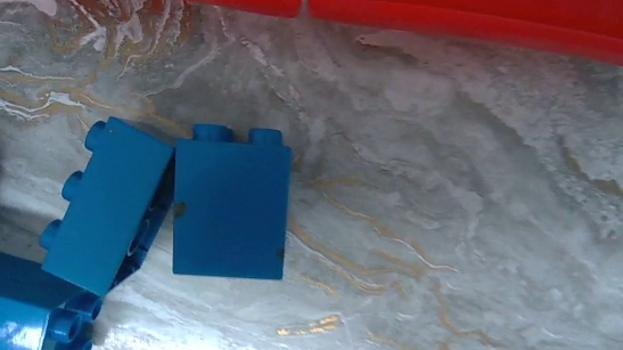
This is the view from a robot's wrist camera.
(1) Measuring horizontal pixel position from the image's left edge, is the small blue plastic brick at (120,196) nearer to that edge than the blue lego at (231,185)?
Options: yes | no
Solution: yes
(2) A lid slides in horizontally and hides the small blue plastic brick at (120,196) only after hiding the blue lego at (231,185). From which side of the image does it enter: right or left?
Options: left | right
Solution: right
(3) Would a gripper starting at the left edge of the image have less or more risk of hitting the red tray at (598,5) than one at the right edge?
Options: less | more
Solution: less
